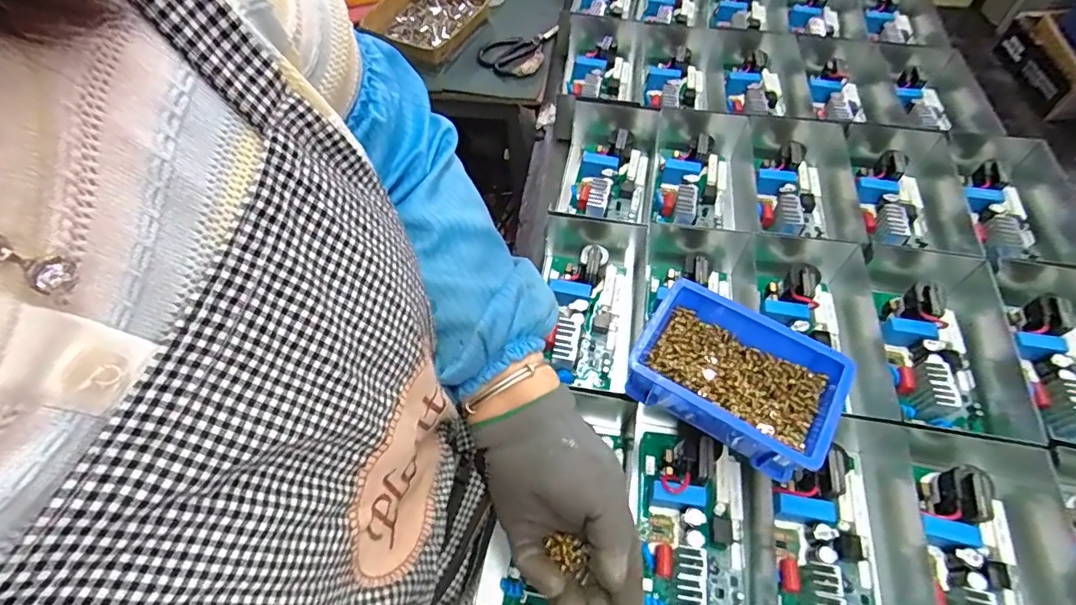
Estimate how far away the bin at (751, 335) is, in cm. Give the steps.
Edge pixels: (640, 333), (835, 431)
Real size ≈ 17.1 cm
Apparent size = √((835 - 640)² + (431 - 333)²) = 218 px
Focal length ≈ 520 px
Distance = focal length · real size / apparent size = 520 · 17.1 / 218 = 40.8 cm
